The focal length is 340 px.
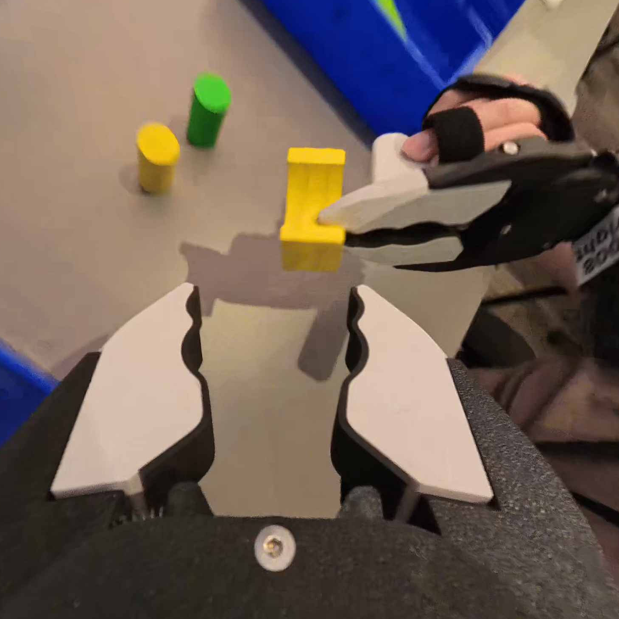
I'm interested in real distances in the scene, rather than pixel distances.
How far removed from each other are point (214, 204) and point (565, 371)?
1.564 feet

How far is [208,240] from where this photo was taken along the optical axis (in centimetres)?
32.5

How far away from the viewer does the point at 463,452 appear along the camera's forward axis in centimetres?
7.1

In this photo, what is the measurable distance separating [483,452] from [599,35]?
1.066 metres

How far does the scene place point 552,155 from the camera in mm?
164

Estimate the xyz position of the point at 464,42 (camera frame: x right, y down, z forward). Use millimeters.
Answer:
(200, -353, 472)

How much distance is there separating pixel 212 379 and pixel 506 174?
26.7cm

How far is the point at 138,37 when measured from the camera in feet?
1.020

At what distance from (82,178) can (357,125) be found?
1.017 feet

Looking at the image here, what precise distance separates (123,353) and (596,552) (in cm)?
10.1

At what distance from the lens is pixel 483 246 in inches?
8.44

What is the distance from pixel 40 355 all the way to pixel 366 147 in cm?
40.4

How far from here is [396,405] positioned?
7.9 cm

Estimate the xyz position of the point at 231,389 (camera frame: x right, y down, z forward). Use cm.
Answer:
(-7.7, 7.7, 32.1)

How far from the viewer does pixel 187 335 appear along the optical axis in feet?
0.308

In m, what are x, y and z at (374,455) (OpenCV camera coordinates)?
(0.012, 0.028, 0.068)

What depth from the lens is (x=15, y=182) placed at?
25.6 cm

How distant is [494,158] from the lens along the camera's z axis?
16.4 centimetres
